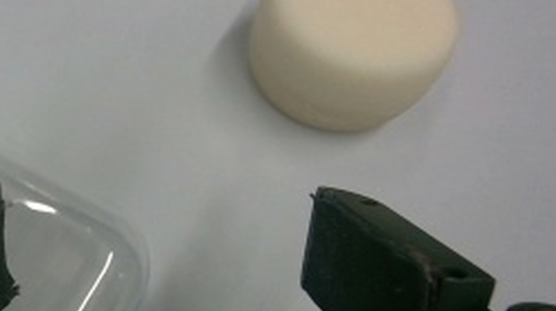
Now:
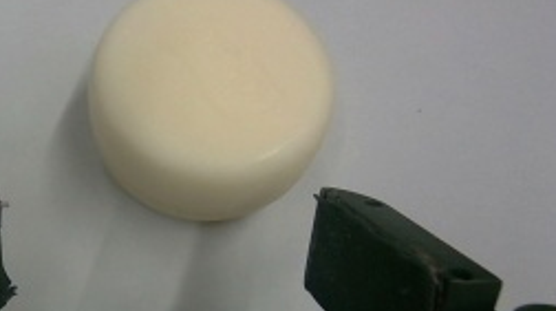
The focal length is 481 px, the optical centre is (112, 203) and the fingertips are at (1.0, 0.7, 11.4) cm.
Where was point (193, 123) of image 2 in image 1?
[347, 30]
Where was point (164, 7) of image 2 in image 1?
out of view
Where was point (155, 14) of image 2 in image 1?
out of view
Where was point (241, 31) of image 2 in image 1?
out of view
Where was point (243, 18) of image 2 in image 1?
out of view
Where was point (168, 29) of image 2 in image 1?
out of view
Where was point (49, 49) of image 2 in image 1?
out of view
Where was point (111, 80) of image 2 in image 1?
out of view
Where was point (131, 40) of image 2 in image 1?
out of view
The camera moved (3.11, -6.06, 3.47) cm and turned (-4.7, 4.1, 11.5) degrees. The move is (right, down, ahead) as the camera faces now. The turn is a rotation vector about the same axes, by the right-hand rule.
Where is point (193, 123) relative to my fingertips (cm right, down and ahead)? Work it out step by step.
Same point in image 1: (347, 30)
Lens distortion: small
With the camera's turn undone = (347, 30) rotated by (4.7, -4.1, -11.5) degrees = (271, -51)
Disparity in y = -51 − 123 = -174 px
Pixels from centre = -51 − 203 = -254 px
Depth = (focal length × move down − pixels from centre × move ahead) ÷ disparity = (481 × (-6.06) − (-254) × 3.47) ÷ (-174) = (-2914.86 − (-881.38)) ÷ (-174) = -2033.48 ÷ (-174) = 11.7 cm
Right of the camera = (x − centre x) × depth ÷ focal length = (193 − 112) × 11.7 ÷ 481 = 2.0 cm
Down from the camera = (y − centre y) × depth ÷ focal length = (123 − 203) × 11.7 ÷ 481 = -1.9 cm
Offset = (right, down, depth) − fingertips = (2.0, -1.9, 11.7) − (1.0, 0.7, 11.4) = (1.0, -2.6, 0.3) cm
Between the fingers? no
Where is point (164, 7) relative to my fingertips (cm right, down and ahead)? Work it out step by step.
Same point in image 1: out of view, so can't triangulate
Depth by eye ≈ 12.8 cm
Right of the camera = (x − centre x) × depth ÷ focal length = (164 − 112) × 12.8 ÷ 481 = 1.4 cm
Down from the camera = (y − centre y) × depth ÷ focal length = (7 − 203) × 12.8 ÷ 481 = -5.2 cm
Offset = (right, down, depth) − fingertips = (1.4, -5.2, 12.8) − (1.0, 0.7, 11.4) = (0.4, -5.9, 1.4) cm
Between the fingers? no
